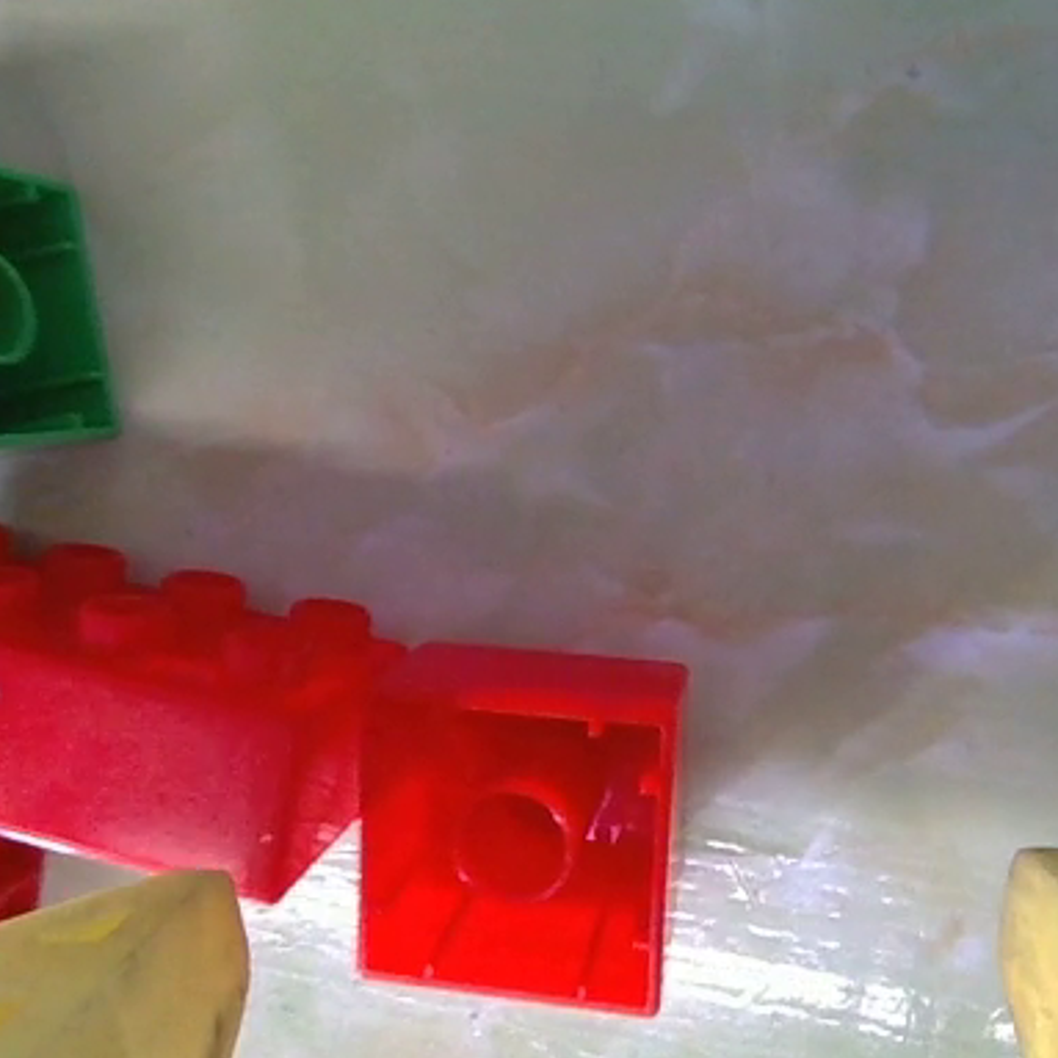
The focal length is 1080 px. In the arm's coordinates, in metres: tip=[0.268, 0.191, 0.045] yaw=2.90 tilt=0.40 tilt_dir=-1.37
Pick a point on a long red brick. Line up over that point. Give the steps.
Long red brick: at (45, 697)
Going straight down, the gripper lands at: (651, 831)
Offset right in the picture ≈ -0.058 m
Offset up in the picture ≈ 0.017 m
Picture right, in the arm's axes = (cos(yaw), sin(yaw)) = (cos(2.90), sin(2.90)) = (-0.971, 0.239)
Picture up, in the arm's axes = (-sin(yaw), cos(yaw)) = (-0.239, -0.971)
Move = offset right × picture right + offset up × picture up = -0.058 × (-0.971, 0.239) + 0.017 × (-0.239, -0.971) = (0.052, -0.030) m
Target = tip + move = (0.268, 0.191) + (0.052, -0.030) = (0.320, 0.161) m
Distance to move = √(0.052² + (-0.030)²) = 0.060 m
Lined up already (within 0.02 m)? 0.060 ≥ 0.02, so no
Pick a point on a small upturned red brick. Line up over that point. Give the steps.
Small upturned red brick: at (517, 830)
Going straight down, the gripper lands at: (651, 831)
Offset right in the picture ≈ -0.014 m
Offset up in the picture ≈ 0.001 m
Picture right, in the arm's axes = (cos(yaw), sin(yaw)) = (cos(2.90), sin(2.90)) = (-0.971, 0.239)
Picture up, in the arm's axes = (-sin(yaw), cos(yaw)) = (-0.239, -0.971)
Move = offset right × picture right + offset up × picture up = -0.014 × (-0.971, 0.239) + 0.001 × (-0.239, -0.971) = (0.013, -0.004) m
Target = tip + move = (0.268, 0.191) + (0.013, -0.004) = (0.281, 0.187) m
Distance to move = √(0.013² + (-0.004)²) = 0.014 m
Lined up already (within 0.02 m)? 0.014 < 0.02, so yes
